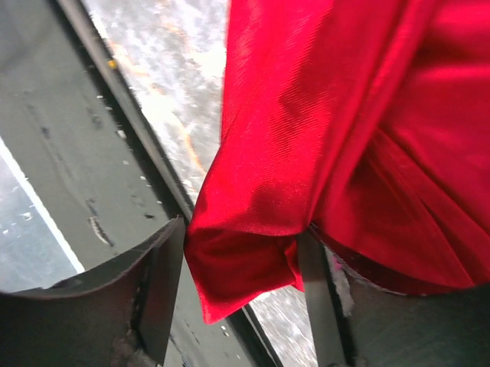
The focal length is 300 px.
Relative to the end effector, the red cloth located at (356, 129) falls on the right.
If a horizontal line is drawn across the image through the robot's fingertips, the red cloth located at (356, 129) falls above it.
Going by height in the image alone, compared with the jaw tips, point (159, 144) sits higher.
